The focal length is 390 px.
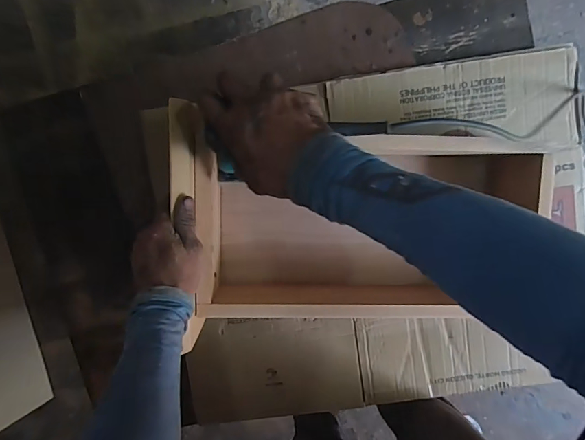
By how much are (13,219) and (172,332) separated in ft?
3.615

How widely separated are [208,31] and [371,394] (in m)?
0.989

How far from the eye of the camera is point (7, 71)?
1.089 meters

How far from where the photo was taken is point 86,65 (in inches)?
42.85

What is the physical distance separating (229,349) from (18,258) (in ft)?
2.997

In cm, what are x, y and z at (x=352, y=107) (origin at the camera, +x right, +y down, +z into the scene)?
(10.1, -18.8, 65.2)

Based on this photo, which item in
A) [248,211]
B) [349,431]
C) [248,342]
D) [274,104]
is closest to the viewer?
[274,104]

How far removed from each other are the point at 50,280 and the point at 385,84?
27.58 inches

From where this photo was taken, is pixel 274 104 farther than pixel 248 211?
No

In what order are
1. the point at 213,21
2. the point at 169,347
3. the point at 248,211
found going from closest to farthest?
the point at 169,347 < the point at 248,211 < the point at 213,21

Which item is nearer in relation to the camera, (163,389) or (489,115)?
(163,389)

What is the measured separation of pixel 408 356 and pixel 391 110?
0.435 m

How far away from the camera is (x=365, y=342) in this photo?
0.700 meters

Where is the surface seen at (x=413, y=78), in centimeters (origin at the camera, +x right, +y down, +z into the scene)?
(20.0, -23.3, 64.2)

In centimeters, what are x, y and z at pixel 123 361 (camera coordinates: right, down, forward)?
(-16.6, 13.9, 38.1)

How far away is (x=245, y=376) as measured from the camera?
0.718 meters

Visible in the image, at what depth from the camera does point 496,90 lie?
646 mm

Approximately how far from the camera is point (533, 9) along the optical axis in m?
1.061

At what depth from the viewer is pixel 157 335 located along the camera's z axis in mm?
396

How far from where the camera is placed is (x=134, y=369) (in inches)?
14.45

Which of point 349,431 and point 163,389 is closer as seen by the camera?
point 163,389

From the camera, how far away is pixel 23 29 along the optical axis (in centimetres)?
110.3

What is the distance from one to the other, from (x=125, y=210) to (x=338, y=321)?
43.4 centimetres
